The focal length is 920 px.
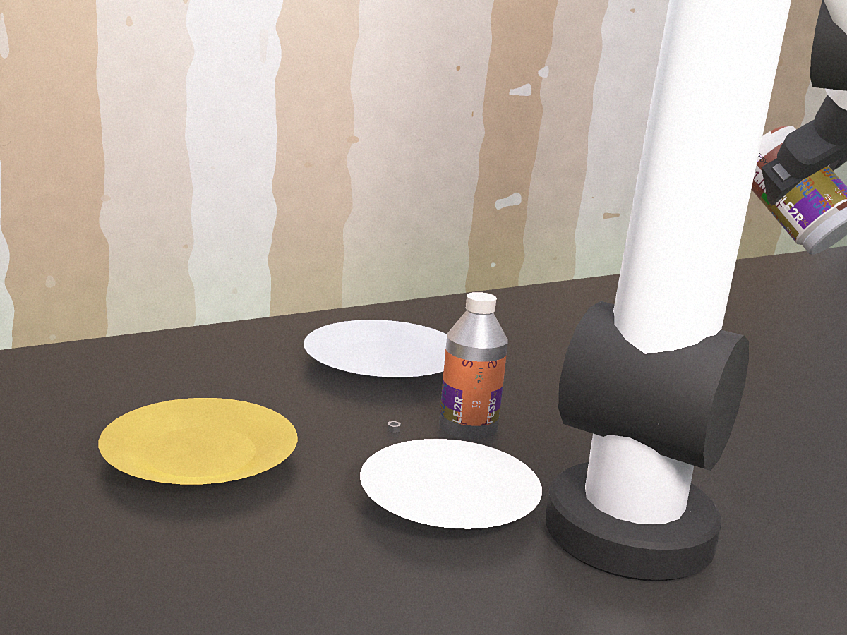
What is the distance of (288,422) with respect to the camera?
898mm

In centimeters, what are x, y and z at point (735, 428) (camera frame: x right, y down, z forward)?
(34.4, 12.3, 101.3)

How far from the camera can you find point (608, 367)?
70.4 cm

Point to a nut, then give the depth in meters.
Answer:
(394, 427), 0.934 meters

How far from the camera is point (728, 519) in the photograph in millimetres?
821

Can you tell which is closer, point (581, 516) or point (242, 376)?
point (581, 516)

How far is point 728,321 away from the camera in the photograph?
1.392 m

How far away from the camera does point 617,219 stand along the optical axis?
69.05 inches

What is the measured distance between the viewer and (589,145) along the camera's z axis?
165.6 cm

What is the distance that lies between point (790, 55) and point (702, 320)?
4.686 ft

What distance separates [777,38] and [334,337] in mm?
664

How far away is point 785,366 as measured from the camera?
1219 millimetres

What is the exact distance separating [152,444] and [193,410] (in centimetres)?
6.7

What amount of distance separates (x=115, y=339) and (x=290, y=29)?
494 millimetres

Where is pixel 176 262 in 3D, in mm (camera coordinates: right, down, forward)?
(-347, -77, 1289)

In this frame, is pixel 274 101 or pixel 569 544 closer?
pixel 569 544

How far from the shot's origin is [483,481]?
84.5cm

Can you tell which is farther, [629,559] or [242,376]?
[242,376]
